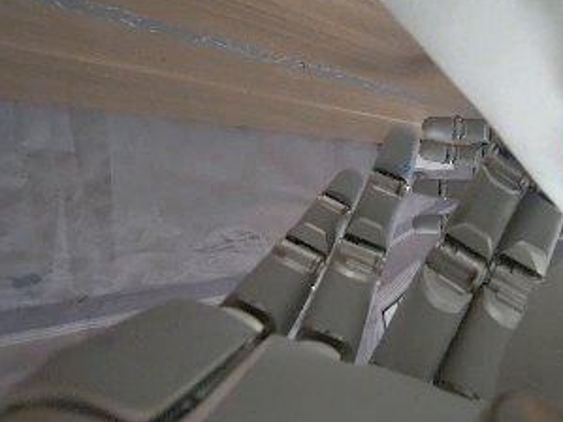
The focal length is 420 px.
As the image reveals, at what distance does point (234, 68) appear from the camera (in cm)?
36.9

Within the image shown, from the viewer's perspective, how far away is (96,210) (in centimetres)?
51.8

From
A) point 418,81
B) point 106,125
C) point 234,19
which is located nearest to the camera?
point 234,19

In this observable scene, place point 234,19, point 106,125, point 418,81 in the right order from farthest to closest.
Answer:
point 106,125, point 418,81, point 234,19

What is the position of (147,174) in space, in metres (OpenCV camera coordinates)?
(-0.139, -0.034, 0.550)

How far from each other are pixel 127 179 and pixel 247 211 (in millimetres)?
144

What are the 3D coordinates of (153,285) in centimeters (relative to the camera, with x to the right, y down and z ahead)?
(-13.6, 8.1, 53.8)

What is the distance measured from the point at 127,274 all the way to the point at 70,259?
5.1cm

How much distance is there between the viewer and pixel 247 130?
62.9 cm

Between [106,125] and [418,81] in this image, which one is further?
[106,125]

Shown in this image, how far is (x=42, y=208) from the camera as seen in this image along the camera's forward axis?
1.622 feet

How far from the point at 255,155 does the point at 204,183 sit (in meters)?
0.084

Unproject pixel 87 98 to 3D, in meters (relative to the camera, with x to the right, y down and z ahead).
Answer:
(-0.166, -0.091, 0.478)

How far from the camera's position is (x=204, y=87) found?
42.5cm

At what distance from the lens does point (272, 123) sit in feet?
1.947

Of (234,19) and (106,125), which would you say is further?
(106,125)

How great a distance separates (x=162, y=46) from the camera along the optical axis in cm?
32.6

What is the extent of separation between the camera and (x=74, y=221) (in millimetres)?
507

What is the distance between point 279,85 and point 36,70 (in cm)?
17.3

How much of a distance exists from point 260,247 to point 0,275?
263 mm

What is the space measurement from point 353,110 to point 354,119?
0.062 metres

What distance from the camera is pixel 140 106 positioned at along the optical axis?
0.505m
